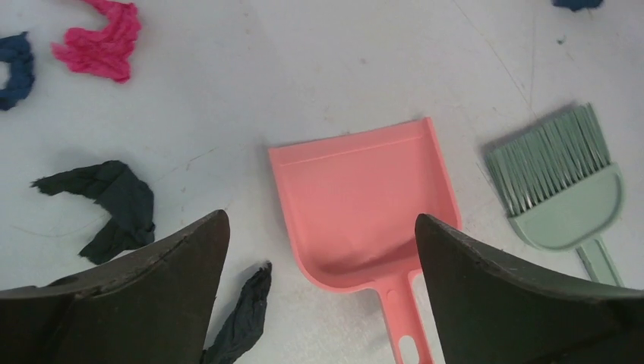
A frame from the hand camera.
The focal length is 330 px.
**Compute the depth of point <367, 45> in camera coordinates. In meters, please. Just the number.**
0.296

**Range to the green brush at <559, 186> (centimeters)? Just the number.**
30.9

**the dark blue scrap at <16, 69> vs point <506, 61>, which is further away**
point <506, 61>

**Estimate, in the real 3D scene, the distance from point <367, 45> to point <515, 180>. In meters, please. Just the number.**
0.186

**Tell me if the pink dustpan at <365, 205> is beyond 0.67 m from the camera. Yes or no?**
No

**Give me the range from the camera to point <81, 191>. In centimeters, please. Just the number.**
24.5

